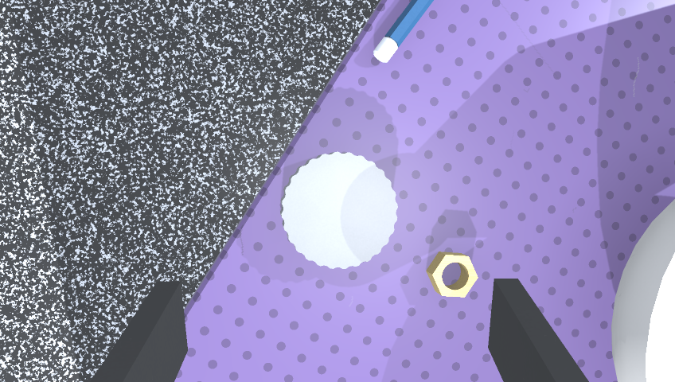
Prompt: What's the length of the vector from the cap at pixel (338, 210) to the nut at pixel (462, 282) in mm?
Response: 71

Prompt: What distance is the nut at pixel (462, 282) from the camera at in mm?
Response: 262

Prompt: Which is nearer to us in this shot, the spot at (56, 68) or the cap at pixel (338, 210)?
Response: cap at pixel (338, 210)

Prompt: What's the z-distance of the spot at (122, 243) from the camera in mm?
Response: 871

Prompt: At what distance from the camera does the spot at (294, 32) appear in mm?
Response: 896

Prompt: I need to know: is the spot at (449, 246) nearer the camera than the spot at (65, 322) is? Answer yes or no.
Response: Yes

